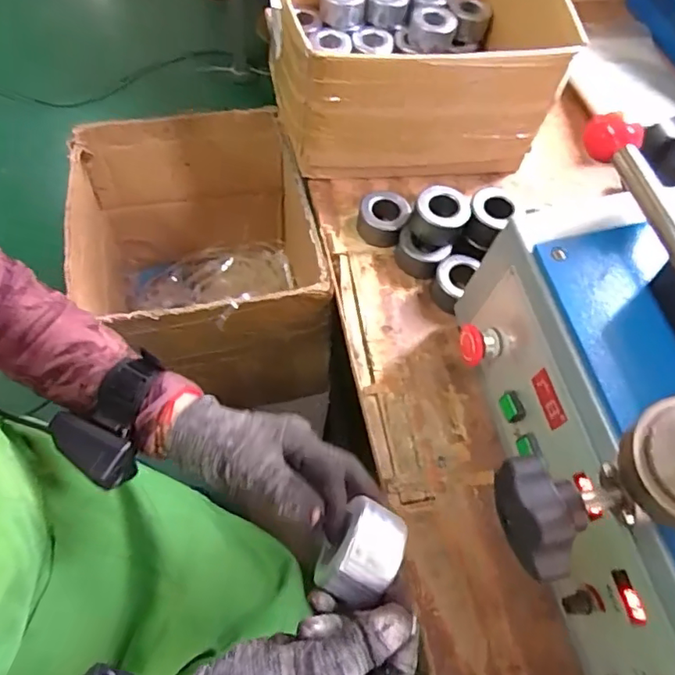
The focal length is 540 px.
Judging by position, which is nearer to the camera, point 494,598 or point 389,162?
point 494,598

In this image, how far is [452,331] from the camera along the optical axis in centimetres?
61.3

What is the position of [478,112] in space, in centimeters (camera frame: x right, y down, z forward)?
(16.1, -25.8, 61.9)

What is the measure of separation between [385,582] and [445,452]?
235 mm

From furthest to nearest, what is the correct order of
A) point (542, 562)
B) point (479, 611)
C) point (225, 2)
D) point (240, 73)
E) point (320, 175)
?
point (225, 2) > point (240, 73) > point (320, 175) > point (479, 611) > point (542, 562)

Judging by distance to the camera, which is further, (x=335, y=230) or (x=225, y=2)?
(x=225, y=2)

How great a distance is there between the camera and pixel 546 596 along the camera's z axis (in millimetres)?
481

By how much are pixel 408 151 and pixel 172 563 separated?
522 mm

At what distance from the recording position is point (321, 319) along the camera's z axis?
67.2 centimetres

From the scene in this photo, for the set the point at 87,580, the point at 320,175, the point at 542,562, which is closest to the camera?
the point at 542,562

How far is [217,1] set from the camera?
76.06 inches

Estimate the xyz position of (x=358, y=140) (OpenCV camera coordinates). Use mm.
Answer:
(25, -234, 640)

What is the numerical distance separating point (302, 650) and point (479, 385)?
1.162 ft

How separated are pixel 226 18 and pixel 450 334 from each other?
182.0 centimetres

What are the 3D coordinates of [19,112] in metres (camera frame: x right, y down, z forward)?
(-0.975, -0.691, 1.638)

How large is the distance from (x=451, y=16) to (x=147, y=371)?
671mm

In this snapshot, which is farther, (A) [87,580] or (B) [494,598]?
(B) [494,598]

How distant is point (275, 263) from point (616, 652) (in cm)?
76.1

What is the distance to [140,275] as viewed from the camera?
942 mm

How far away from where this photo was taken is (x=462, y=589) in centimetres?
48.8

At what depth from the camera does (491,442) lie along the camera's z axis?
555 millimetres

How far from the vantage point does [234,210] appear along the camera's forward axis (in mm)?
899

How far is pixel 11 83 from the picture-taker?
1608 mm
